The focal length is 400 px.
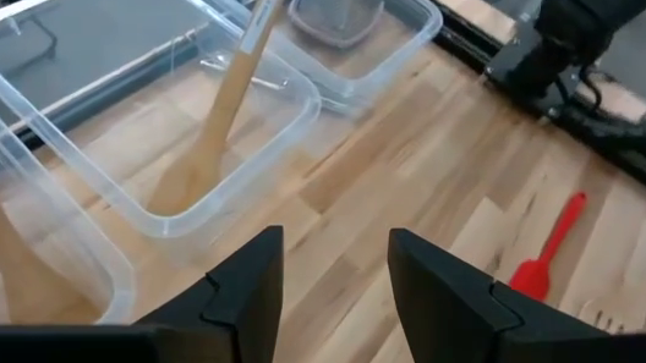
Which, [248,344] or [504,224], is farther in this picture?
[504,224]

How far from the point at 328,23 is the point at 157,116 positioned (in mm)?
274

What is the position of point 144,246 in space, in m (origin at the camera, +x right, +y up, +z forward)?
(-0.181, -0.066, 0.391)

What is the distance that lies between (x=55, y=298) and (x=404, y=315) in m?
0.33

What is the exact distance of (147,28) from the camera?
0.43 metres

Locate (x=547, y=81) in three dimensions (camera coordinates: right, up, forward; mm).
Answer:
(330, 148, 601)

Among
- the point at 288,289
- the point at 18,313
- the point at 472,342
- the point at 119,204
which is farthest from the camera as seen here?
the point at 288,289

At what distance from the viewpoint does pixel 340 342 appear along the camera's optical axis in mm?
390

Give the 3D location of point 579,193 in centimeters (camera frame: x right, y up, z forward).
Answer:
(34.9, -1.7, 55.9)

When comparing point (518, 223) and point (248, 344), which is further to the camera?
point (518, 223)

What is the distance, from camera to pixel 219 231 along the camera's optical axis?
0.42 m

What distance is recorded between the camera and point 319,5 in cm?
55.5

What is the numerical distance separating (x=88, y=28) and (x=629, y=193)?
720mm

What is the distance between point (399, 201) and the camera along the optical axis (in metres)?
0.49

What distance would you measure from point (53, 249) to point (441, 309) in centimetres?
41.1

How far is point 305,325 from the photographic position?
390 millimetres

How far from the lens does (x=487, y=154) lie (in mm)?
563

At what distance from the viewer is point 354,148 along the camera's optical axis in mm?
515

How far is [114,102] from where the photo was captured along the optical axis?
18.16 inches

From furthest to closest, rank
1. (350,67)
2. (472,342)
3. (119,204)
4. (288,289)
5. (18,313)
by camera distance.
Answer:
1. (350,67)
2. (288,289)
3. (18,313)
4. (119,204)
5. (472,342)

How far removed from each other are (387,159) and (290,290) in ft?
0.70

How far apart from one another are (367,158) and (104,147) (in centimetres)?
31.4

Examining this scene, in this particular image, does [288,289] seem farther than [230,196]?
Yes
